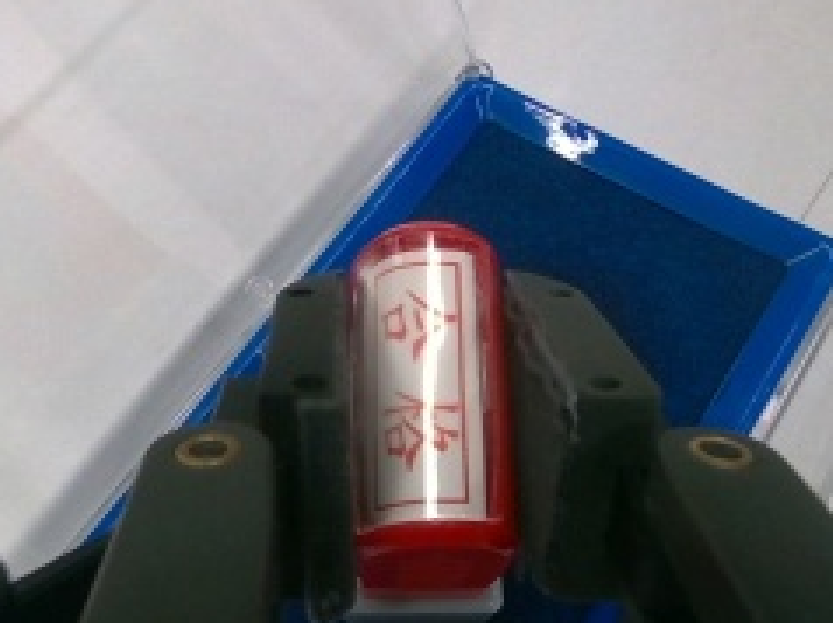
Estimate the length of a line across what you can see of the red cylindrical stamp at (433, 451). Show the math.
Physical span ≈ 5.3 cm
Edges: (425, 221), (439, 592)
Apparent span = √((439 − 425)² + (592 − 221)²) = 371 px
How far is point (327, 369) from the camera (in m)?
0.088
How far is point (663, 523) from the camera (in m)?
0.076
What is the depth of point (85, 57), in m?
0.191
